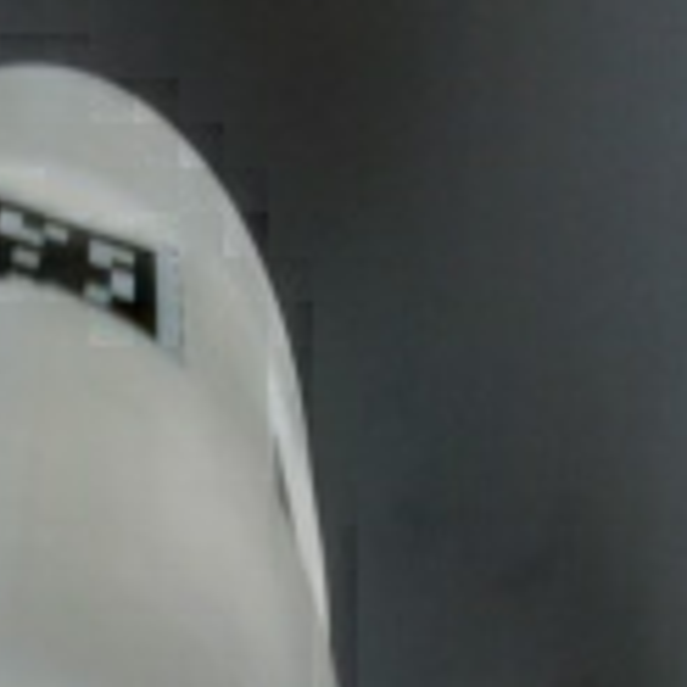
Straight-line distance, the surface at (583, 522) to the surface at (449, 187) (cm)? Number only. 6.1
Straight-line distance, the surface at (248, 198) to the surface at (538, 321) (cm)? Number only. 7.2
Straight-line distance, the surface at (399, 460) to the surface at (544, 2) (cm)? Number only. 6.8
